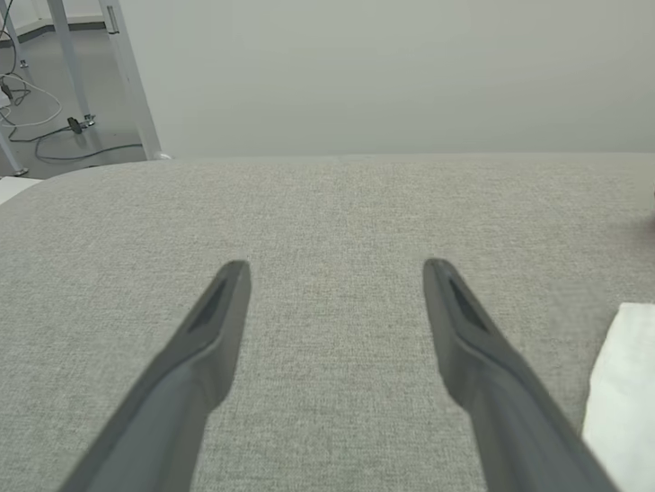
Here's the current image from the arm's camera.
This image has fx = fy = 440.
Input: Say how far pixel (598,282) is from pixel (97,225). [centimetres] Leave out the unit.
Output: 33.4
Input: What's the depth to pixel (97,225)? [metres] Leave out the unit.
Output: 0.323
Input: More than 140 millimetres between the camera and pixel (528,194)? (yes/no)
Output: Yes
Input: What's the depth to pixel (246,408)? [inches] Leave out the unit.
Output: 7.6
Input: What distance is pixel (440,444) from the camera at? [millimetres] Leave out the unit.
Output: 178
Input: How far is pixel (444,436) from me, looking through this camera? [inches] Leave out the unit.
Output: 7.1
